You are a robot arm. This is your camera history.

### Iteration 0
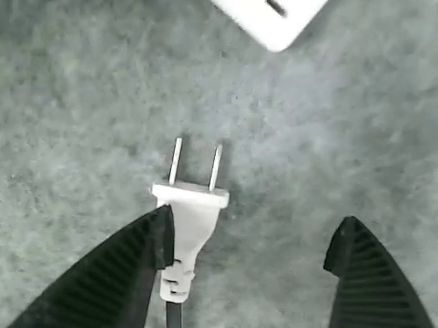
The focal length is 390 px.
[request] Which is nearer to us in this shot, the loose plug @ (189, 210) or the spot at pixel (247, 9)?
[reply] spot at pixel (247, 9)
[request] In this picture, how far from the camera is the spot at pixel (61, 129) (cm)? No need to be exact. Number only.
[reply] 12

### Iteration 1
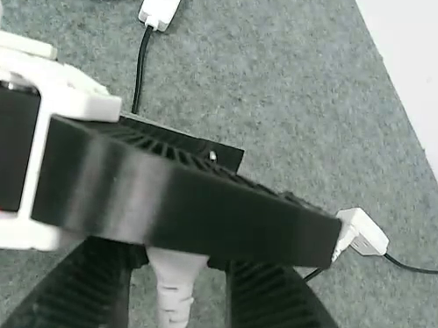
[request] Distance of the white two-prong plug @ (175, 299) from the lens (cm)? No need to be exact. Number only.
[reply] 11
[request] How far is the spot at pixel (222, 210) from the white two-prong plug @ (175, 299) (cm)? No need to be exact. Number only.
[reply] 4
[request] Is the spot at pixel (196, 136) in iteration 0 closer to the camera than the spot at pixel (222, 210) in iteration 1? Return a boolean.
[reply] False
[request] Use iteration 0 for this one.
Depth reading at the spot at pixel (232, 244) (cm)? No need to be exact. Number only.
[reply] 14
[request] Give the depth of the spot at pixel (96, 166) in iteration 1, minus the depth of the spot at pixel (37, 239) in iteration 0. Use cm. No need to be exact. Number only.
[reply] -5
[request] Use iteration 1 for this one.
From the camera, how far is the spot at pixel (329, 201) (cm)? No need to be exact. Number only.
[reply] 41
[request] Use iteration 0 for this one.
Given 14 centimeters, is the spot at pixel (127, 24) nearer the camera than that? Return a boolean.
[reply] True
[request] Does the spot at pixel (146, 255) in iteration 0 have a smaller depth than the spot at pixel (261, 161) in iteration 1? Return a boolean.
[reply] True
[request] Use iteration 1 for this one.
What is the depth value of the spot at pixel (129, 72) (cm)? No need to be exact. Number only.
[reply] 34
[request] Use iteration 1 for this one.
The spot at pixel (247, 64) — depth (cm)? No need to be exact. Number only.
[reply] 40
